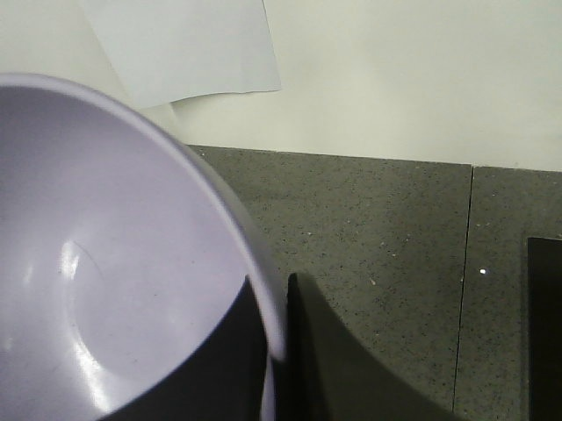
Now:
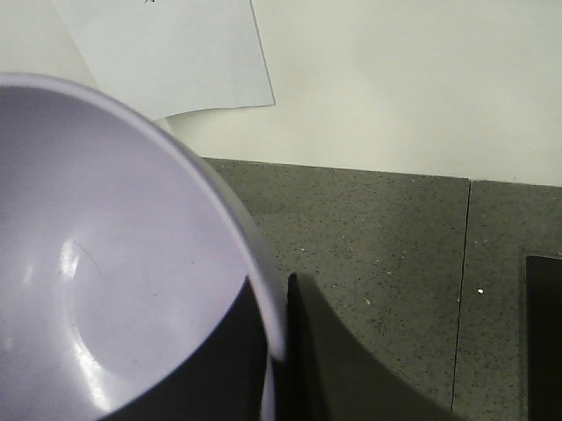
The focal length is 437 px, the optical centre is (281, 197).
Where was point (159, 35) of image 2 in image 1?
[170, 23]
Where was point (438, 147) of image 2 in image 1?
[442, 134]
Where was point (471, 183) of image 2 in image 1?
[473, 169]
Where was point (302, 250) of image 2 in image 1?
[309, 234]
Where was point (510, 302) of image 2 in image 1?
[512, 281]
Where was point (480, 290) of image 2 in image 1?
[483, 270]
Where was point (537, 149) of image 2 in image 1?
[539, 135]
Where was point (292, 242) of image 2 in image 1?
[299, 226]
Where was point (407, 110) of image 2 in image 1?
[411, 97]
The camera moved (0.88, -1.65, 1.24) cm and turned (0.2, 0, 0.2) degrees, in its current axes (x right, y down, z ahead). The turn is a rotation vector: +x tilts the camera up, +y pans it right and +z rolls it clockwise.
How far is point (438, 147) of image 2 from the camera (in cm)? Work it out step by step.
Match in image 1: (442, 134)
Lens distortion: small
With the camera's turn undone = (442, 134) rotated by (-0.2, 0, -0.2) degrees = (442, 135)
Disparity in y = 135 − 147 = -12 px
Pixels from centre = 135 − 197 = -62 px
Depth = (focal length × move down − pixels from centre × move ahead) / disparity = (437 × (-1.65) − (-62) × 1.24) / (-12) = (-721.05 − (-76.88)) / (-12) = -644.17 / (-12) = 53.7 cm
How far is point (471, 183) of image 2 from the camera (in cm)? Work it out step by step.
Match in image 1: (473, 169)
Lens distortion: small
With the camera's turn undone = (473, 169) rotated by (-0.2, 0, -0.2) degrees = (473, 170)
Disparity in y = 170 − 183 = -13 px
Pixels from centre = 170 − 197 = -27 px
Depth = (focal length × move down − pixels from centre × move ahead) / disparity = (437 × (-1.65) − (-27) × 1.24) / (-13) = (-721.05 − (-33.48)) / (-13) = -687.57 / (-13) = 52.9 cm
